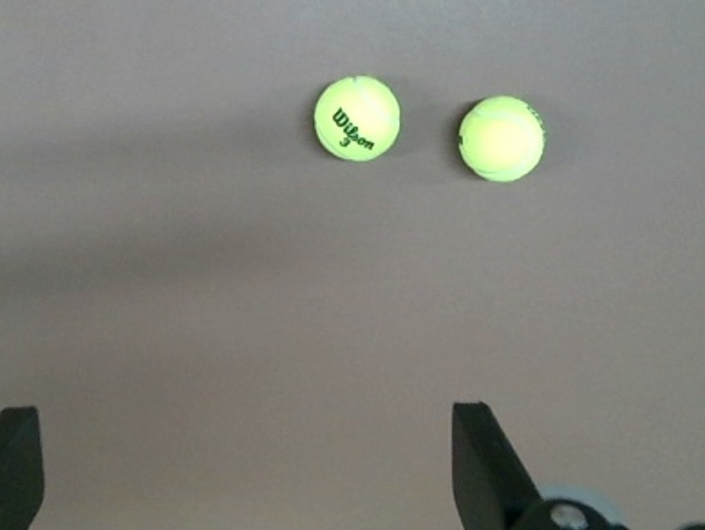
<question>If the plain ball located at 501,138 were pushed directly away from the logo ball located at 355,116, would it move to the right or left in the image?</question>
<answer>right</answer>
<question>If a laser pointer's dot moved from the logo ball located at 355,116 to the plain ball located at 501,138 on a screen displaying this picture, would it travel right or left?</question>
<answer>right</answer>
